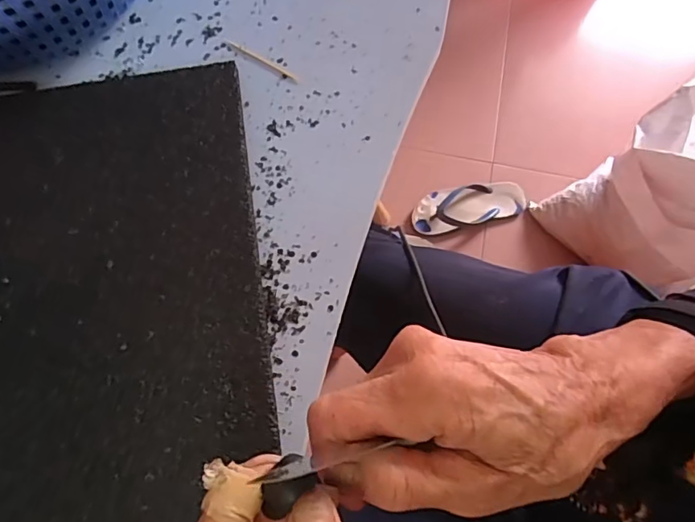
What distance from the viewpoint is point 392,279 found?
47.3 cm

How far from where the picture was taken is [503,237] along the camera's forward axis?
110.7 cm

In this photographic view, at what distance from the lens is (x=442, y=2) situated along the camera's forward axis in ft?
1.116

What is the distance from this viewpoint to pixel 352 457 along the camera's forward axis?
188 mm

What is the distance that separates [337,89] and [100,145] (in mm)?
148

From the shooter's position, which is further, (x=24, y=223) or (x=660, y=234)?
(x=660, y=234)

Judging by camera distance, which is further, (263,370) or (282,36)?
(282,36)

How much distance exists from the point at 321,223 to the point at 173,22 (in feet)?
0.597

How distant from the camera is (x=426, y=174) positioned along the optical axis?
1123 mm

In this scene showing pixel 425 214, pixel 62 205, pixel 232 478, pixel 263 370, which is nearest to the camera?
pixel 232 478

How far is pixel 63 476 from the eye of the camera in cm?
24.1

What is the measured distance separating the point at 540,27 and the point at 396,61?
4.758 ft

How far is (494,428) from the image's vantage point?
18.9 cm

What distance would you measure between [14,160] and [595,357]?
32.8 cm

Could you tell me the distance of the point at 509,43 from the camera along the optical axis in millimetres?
1494

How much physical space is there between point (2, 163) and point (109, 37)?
0.112m

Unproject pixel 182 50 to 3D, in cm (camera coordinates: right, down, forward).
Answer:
(-11.1, -14.2, 33.1)

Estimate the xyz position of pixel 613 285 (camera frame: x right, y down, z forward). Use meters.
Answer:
(0.224, 0.019, 0.438)

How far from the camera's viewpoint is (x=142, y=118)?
300 mm

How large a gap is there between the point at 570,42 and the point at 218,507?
72.27 inches

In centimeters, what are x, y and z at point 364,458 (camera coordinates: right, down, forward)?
(0.6, 7.0, 18.8)

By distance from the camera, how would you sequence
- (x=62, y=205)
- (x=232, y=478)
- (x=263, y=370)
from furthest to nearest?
(x=62, y=205), (x=263, y=370), (x=232, y=478)
